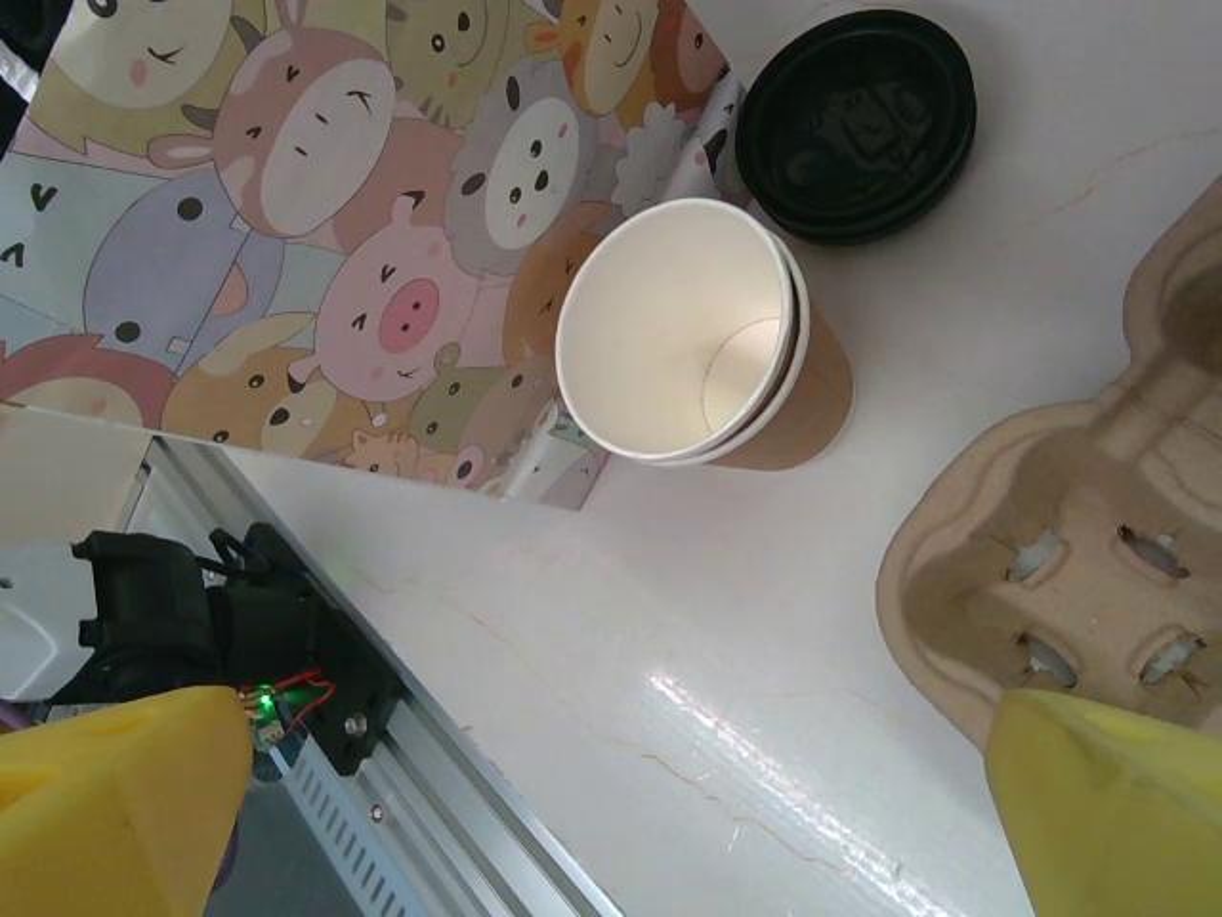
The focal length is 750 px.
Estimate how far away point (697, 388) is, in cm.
32.6
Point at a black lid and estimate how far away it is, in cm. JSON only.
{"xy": [860, 115], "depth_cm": 30.7}
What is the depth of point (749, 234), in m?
0.24
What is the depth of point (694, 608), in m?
0.34
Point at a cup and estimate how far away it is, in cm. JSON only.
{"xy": [697, 358], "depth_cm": 32.2}
